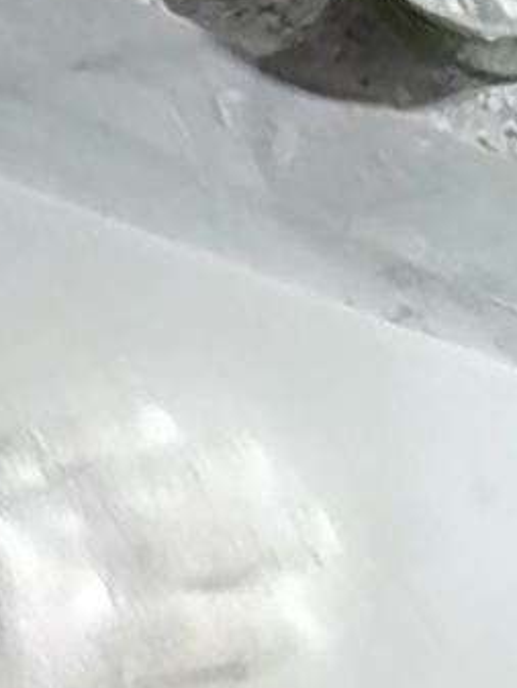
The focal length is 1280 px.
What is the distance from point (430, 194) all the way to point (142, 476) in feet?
0.546

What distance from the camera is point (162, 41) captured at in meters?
0.498

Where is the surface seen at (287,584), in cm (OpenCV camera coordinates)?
(0.8, 7.1, 37.6)

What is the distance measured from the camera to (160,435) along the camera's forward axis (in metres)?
0.384

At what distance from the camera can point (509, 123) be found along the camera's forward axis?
49.9 centimetres

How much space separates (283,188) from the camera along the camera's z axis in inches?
18.53

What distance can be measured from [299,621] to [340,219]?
0.513 ft

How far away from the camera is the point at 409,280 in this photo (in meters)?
0.455

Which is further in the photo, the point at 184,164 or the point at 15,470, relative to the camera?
the point at 184,164

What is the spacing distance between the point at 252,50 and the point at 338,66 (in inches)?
1.36

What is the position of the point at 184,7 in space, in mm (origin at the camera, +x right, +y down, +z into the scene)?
(-30, -135, 513)

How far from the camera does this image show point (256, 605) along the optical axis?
1.209ft

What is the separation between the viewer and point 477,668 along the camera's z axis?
38.6 cm

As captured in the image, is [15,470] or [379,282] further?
[379,282]

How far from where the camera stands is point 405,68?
20.11 inches

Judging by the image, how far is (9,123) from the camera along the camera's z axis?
1.550 feet

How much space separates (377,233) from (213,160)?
0.066 m

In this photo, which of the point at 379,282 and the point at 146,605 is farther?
the point at 379,282

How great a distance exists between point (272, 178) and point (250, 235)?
0.085ft

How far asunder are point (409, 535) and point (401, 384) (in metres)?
0.056

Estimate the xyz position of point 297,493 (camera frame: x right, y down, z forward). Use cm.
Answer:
(1.2, 4.6, 39.2)
